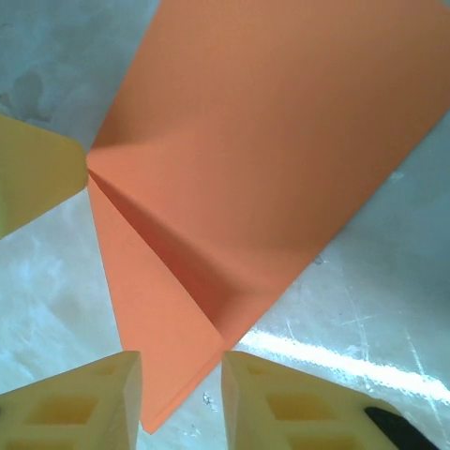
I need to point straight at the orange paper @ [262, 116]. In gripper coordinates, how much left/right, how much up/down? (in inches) 1.1 inches right, 2.0 inches up
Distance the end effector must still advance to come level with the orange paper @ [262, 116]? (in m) Approx. 0.063 metres
